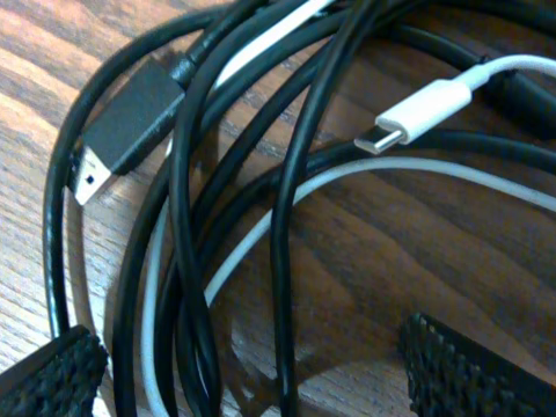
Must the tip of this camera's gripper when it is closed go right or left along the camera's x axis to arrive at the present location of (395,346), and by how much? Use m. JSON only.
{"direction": "right", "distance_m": 0.039}

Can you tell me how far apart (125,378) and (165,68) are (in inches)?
3.09

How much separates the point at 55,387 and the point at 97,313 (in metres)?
0.029

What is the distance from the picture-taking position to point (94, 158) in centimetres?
9.2

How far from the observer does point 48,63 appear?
93 millimetres

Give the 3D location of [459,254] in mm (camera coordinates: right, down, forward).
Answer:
(45, 11, 97)

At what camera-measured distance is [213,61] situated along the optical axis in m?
0.088

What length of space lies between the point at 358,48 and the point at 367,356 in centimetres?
7.7

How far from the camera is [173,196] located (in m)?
0.084

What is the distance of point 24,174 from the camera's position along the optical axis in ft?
0.313

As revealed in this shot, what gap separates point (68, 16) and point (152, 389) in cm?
9.8

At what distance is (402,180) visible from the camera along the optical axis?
0.095 meters

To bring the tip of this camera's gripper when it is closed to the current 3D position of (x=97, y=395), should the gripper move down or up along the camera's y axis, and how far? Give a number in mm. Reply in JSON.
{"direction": "down", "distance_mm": 17}

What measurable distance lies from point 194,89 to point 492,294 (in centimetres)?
8.9

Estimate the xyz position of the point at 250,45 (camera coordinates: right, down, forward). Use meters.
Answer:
(-0.007, -0.039, 0.089)

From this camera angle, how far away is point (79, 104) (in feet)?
0.295

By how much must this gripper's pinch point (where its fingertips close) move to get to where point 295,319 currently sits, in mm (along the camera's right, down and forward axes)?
(13, -5, 3)

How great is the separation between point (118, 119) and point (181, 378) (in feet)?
0.218

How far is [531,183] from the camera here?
96 mm

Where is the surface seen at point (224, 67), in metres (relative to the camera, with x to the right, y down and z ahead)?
(-0.013, -0.034, 0.089)

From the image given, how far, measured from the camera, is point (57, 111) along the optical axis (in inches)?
3.71

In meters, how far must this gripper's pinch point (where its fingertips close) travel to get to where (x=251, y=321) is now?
0.006
